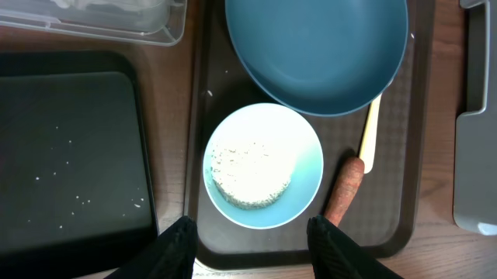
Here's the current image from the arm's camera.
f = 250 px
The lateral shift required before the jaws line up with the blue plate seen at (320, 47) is 8 cm right.
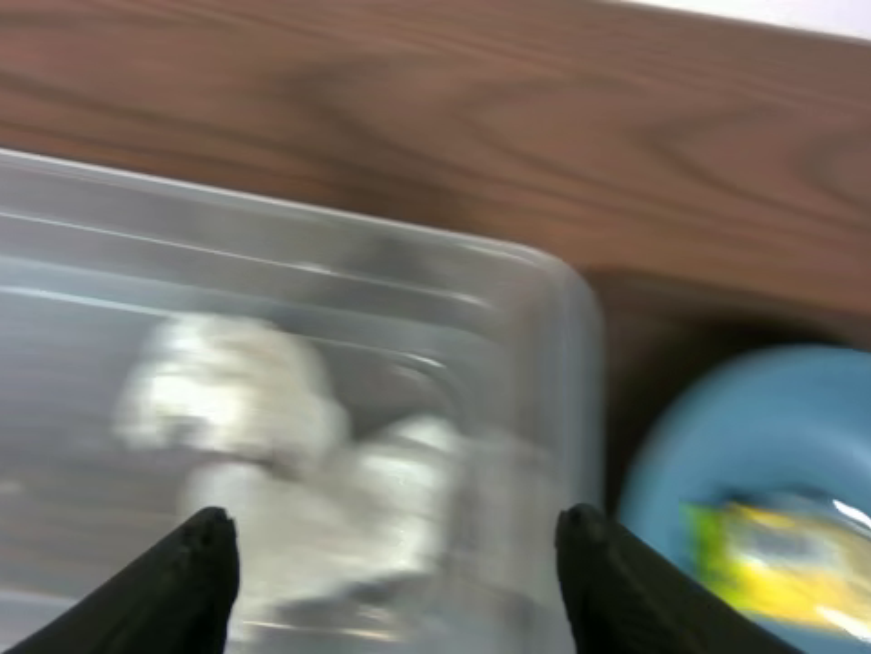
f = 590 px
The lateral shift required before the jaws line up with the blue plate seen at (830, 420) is 20 cm right.
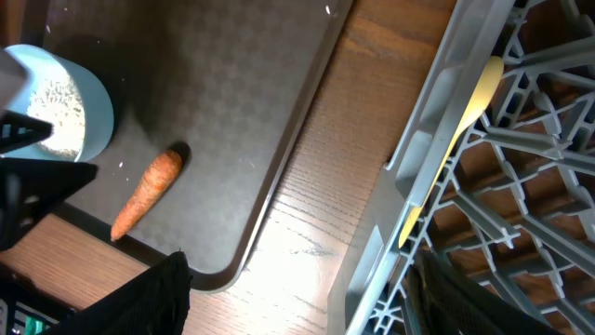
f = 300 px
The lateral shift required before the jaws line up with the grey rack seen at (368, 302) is 4 cm right.
